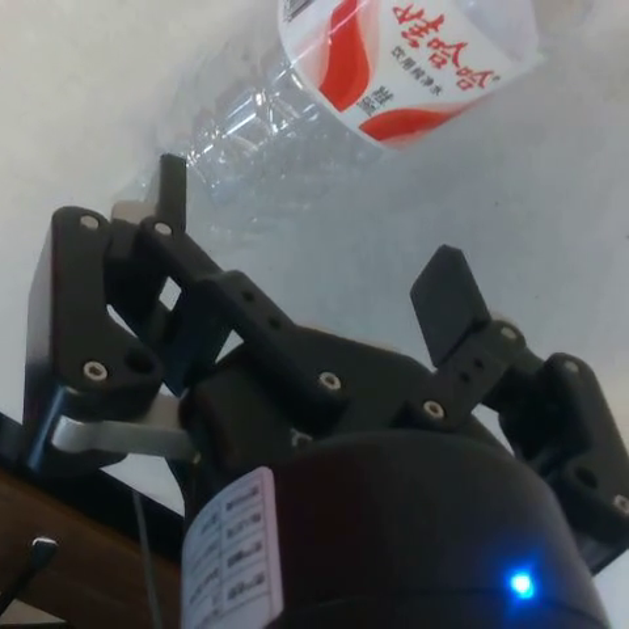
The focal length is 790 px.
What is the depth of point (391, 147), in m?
0.257
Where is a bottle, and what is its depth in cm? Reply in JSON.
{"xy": [290, 110], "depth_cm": 25.2}
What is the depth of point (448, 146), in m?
0.324
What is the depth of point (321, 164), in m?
0.269
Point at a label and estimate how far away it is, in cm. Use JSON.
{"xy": [397, 66], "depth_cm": 22.9}
